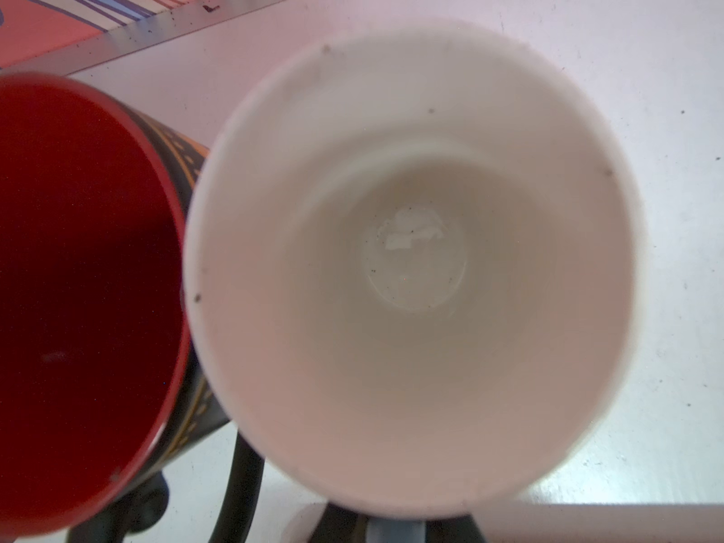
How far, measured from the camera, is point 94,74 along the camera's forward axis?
0.746ft

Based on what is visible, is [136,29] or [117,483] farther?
[136,29]

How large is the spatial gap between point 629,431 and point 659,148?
5.40 inches

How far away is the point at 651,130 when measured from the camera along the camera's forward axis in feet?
0.465

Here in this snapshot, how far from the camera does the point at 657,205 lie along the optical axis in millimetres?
140

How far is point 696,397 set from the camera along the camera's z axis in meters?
0.135

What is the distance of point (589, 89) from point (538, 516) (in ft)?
0.696

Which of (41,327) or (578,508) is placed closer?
(41,327)

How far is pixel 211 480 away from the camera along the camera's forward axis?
0.197 meters

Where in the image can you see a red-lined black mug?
(59, 291)

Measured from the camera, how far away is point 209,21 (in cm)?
21.3

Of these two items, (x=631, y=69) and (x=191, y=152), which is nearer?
(x=191, y=152)

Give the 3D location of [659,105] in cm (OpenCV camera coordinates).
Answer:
(15.5, -8.1, 14.1)

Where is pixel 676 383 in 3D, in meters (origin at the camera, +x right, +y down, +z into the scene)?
(0.158, 0.053, 0.137)

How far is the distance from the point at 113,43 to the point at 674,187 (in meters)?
0.369

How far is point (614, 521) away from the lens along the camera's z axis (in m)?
0.140

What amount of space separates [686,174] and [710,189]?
1.3 centimetres

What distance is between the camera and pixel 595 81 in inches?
5.86
